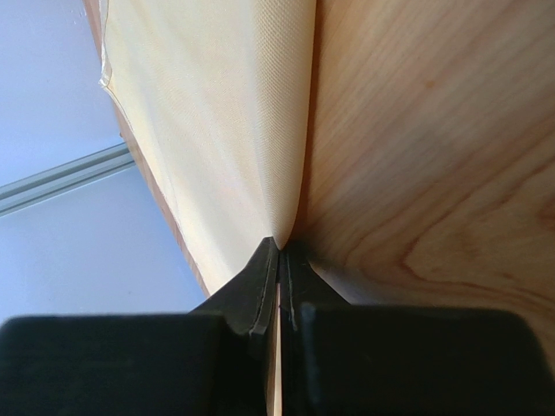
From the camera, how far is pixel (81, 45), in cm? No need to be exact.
Approximately 47 cm.

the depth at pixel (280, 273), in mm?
Approximately 110 mm.

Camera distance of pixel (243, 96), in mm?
Approximately 121 mm.

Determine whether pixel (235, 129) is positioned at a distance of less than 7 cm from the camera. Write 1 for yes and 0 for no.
0

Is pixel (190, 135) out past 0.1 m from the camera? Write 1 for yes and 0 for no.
1

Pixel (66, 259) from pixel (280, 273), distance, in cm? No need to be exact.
Approximately 58 cm.

